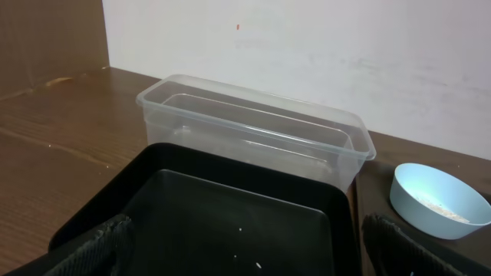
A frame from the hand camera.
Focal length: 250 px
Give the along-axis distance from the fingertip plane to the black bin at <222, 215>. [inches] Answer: Measured along the approach axis, the fingertips are short of the black bin at <222, 215> by 6.6 in.
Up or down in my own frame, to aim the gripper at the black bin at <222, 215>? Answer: In the gripper frame, the vertical direction toward the black bin at <222, 215> is down.
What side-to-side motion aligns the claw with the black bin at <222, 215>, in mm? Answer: Taken left-right from the claw, the black bin at <222, 215> is located 30 mm left.
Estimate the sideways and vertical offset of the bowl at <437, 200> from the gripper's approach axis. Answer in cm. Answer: The sideways and vertical offset from the gripper's axis to the bowl at <437, 200> is 29.7 cm right and 18.4 cm down.
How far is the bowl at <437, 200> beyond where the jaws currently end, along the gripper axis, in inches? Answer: The along-axis distance from the fingertips to the bowl at <437, 200> works out to 9.2 in.
